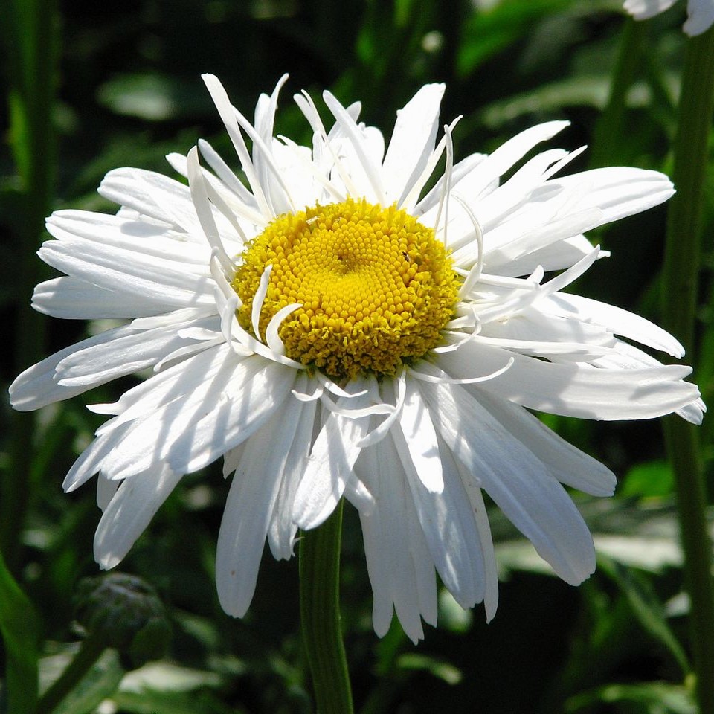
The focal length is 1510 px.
[INFO] spatial distance the green leaf at (645, 607) to the white petal at (576, 384) (centimeters): 6
[INFO] spatial distance the green stem at (618, 97) to the yellow disc floret at (350, 286) (centimeters): 8
[INFO] spatial distance the spot at pixel (106, 547) to the spot at pixel (324, 267) (centimeters): 5
